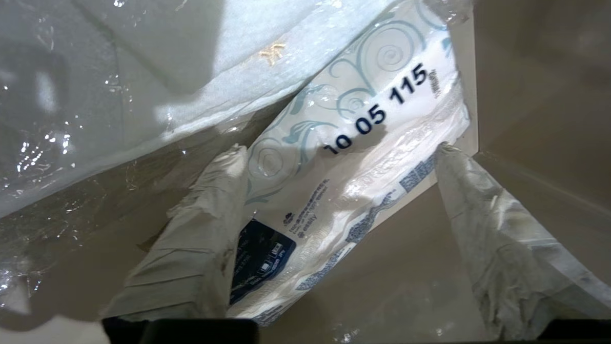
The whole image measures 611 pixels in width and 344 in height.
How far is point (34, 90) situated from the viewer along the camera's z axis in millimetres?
131

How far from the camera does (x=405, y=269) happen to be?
0.230 metres

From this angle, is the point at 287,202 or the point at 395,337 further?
the point at 395,337

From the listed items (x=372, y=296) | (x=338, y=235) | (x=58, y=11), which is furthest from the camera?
(x=372, y=296)

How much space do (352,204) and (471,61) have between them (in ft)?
0.485

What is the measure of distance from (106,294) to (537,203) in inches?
11.02

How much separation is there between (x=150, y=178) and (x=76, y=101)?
0.146ft

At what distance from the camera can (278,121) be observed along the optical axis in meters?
0.151

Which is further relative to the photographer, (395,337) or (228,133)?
(395,337)

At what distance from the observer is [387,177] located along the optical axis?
6.62 inches

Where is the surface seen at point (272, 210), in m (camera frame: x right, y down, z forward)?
(-0.015, 0.018, 0.157)

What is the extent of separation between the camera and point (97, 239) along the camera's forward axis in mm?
174

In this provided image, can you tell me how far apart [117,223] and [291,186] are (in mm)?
96

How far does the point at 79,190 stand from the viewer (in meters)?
0.152

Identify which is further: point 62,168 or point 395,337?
point 395,337

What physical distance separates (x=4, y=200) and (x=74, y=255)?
0.044 m

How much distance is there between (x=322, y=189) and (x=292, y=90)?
4.8cm

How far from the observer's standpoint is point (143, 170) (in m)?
0.155

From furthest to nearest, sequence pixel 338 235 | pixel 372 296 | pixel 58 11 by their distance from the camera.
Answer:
pixel 372 296 → pixel 338 235 → pixel 58 11

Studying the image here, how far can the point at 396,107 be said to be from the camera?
14.4 cm

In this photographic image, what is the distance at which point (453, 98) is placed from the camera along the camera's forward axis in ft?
0.533

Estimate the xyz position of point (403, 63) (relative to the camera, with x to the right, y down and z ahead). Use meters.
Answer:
(0.041, -0.045, 0.138)

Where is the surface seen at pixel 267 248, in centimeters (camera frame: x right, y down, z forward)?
(-1.8, 3.7, 15.9)
